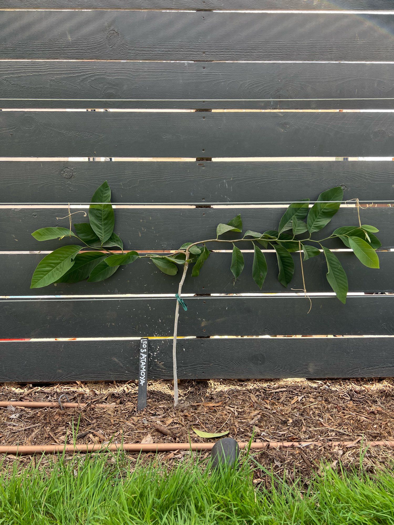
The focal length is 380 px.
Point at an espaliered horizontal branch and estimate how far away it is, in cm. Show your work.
Pixel: (198, 251)
Edges: (38, 264), (377, 241)
Size in the image = √((377 - 38)² + (264 - 241)²) = 340 px
Real size ≈ 104.5 cm
Distance = focal length × real size / size in the image = 380 × 104.5 / 340 = 116.8 cm
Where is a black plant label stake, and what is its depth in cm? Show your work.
Pixel: (143, 373)
Edges: (140, 410), (144, 339)
Size in the image = √((144 - 140)² + (410 - 339)²) = 71 px
Real size ≈ 21.7 cm
Distance = focal length × real size / size in the image = 380 × 21.7 / 71 = 116.1 cm
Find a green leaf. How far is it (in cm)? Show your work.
Pixel: (102, 212)
Edges: (103, 182), (103, 242)
Size in the image = 242 - 182 = 60 px
Real size ≈ 18.5 cm
Distance = focal length × real size / size in the image = 380 × 18.5 / 60 = 117.2 cm
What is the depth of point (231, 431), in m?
1.04
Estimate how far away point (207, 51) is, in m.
1.17
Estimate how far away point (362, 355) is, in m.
1.26
